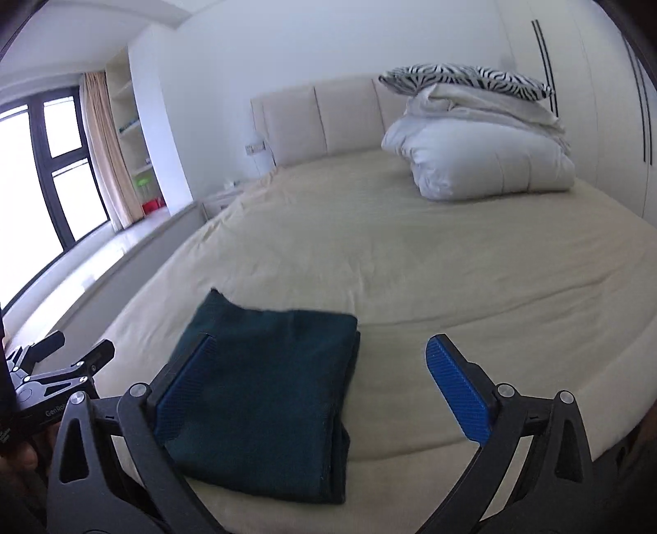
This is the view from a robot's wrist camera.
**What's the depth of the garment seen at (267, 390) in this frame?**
I'd estimate 243 millimeters.

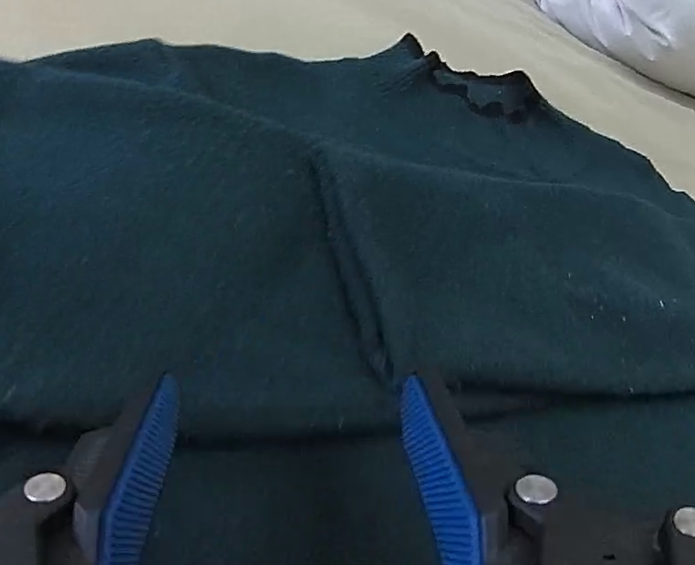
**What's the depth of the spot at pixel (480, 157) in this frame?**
I'd estimate 276 millimeters.

